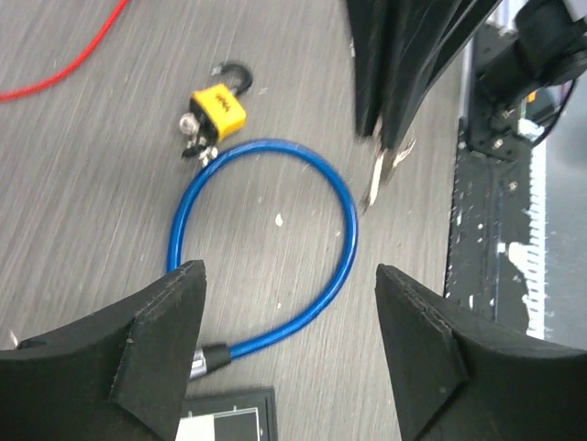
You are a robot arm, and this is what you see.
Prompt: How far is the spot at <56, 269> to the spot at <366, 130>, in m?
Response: 0.296 m

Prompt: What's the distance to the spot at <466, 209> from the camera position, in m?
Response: 0.457 m

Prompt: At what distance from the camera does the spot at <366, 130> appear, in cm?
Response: 16.2 cm

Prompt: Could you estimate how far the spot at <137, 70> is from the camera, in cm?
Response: 39.5 cm

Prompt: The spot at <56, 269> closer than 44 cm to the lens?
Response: Yep

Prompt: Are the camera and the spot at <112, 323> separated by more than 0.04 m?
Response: Yep

